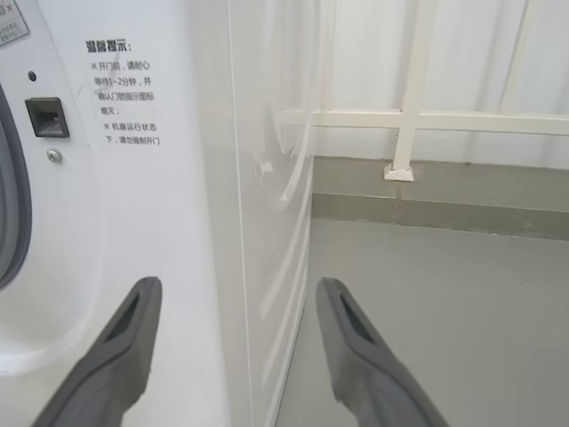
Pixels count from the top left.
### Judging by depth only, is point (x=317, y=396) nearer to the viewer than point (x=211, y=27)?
nope

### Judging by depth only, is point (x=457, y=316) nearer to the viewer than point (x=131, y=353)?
nope

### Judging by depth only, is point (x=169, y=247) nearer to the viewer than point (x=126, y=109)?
nope

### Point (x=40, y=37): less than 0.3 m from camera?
yep

